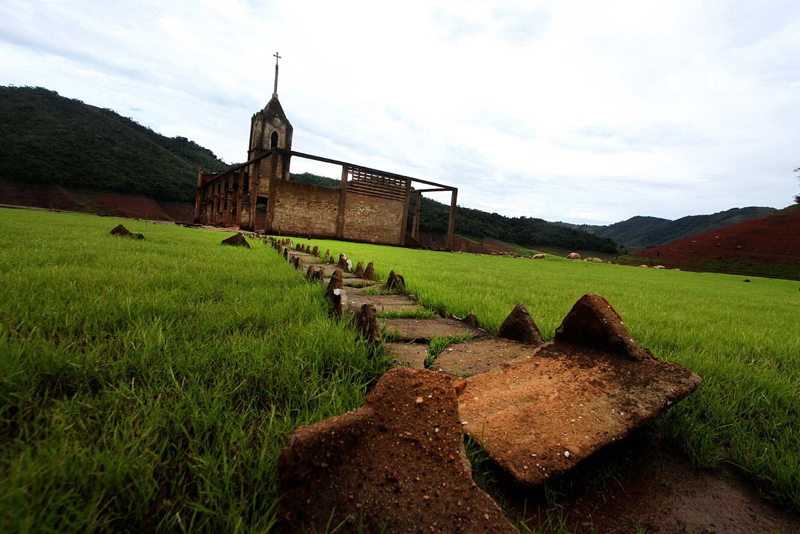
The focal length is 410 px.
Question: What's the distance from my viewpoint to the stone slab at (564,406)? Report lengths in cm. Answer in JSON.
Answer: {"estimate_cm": 134}

